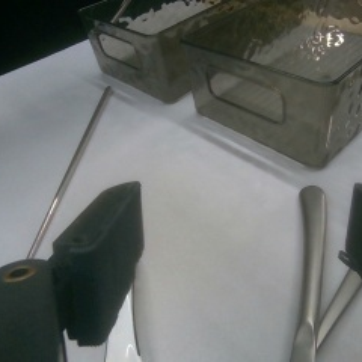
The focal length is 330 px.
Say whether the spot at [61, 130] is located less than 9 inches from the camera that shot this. no
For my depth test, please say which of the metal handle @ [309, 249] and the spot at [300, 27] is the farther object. the spot at [300, 27]
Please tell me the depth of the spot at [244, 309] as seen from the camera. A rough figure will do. 7 inches
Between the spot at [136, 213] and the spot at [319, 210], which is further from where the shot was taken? the spot at [319, 210]
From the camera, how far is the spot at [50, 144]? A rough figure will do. 14 inches
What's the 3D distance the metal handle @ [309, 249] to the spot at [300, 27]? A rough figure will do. 13 inches
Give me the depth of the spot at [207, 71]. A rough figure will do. 11 inches
